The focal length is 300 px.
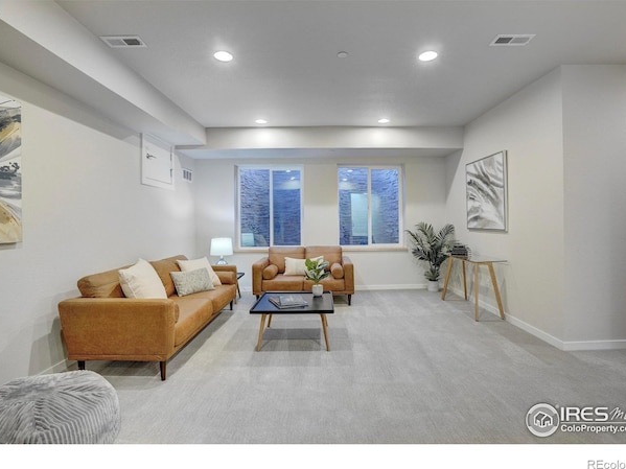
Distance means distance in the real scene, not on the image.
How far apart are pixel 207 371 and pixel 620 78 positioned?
4687 mm

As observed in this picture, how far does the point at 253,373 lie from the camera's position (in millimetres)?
2524

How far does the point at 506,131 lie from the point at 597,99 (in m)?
0.92

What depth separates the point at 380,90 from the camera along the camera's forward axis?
3.45 m

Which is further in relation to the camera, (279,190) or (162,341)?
(279,190)

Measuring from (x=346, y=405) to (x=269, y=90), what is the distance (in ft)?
10.5

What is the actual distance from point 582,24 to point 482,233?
263 cm

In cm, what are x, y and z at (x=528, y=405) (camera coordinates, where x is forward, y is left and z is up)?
(200, -144, -114)

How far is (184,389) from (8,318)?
1.34m

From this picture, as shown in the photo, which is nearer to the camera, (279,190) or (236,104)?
(236,104)

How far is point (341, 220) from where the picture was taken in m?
5.83

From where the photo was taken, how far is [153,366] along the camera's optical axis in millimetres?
2700

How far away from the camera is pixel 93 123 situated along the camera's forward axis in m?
3.07

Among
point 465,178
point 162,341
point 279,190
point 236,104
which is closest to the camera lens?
point 162,341

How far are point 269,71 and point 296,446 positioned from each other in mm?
3072

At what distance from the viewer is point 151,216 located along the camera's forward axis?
4.10 metres

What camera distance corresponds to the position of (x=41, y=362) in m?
2.45

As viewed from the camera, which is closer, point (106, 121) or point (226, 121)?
point (106, 121)

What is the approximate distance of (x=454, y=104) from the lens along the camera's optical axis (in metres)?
3.92

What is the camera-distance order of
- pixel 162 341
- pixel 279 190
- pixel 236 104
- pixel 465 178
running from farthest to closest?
pixel 279 190
pixel 465 178
pixel 236 104
pixel 162 341

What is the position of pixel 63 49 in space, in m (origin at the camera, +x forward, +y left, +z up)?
(2.14, 1.72, 1.28)

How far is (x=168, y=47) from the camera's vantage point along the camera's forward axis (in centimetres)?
258

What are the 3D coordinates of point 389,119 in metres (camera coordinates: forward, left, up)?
(4.48, -1.13, 1.70)
